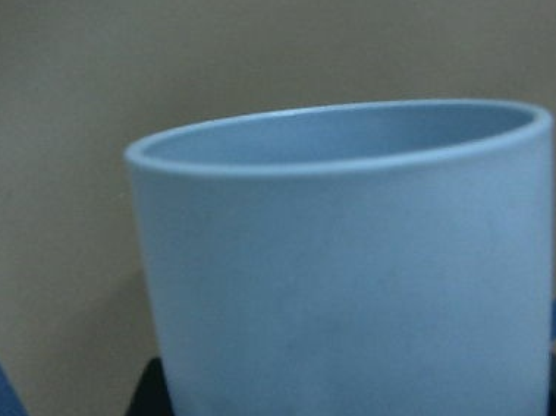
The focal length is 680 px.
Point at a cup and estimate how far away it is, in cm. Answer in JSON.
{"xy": [349, 260], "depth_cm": 10.4}
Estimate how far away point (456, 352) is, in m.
0.11
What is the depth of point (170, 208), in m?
0.11
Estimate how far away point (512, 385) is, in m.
0.12
